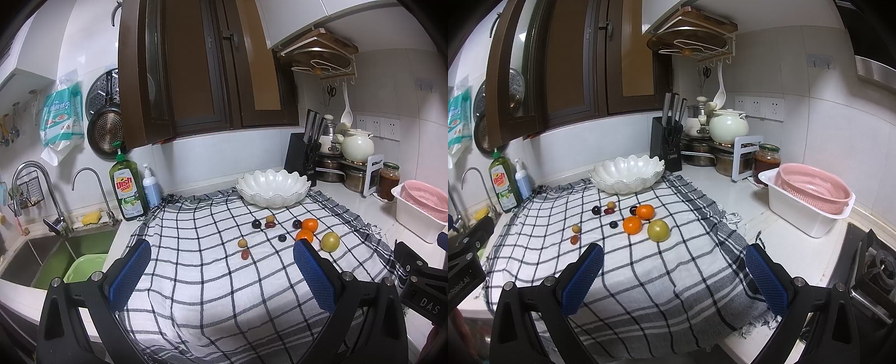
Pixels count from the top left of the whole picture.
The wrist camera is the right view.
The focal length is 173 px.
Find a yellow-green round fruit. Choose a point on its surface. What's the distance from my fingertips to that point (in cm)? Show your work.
Where the fingertips would meet: at (675, 240), depth ≈ 12.9 cm
Yellow-green round fruit: at (659, 230), depth ≈ 35.1 cm
Ahead = object depth - fingertip depth = 35.1 - 12.9 = 22.2 cm
Right of the fingertips ≈ -3.3 cm
Down from the fingertips ≈ 4.2 cm
Straight-line distance = √(ahead² + right² + down²) = √(22.2² + (-3.3)² + 4.2²) = 22.8 cm
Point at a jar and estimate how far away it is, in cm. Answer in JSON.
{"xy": [767, 162], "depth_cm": 53.6}
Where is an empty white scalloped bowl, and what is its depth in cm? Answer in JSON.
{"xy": [627, 173], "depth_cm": 70.0}
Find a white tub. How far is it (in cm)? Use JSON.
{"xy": [794, 212], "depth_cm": 35.4}
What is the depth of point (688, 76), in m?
0.750
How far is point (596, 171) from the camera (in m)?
0.625
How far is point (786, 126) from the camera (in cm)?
52.4
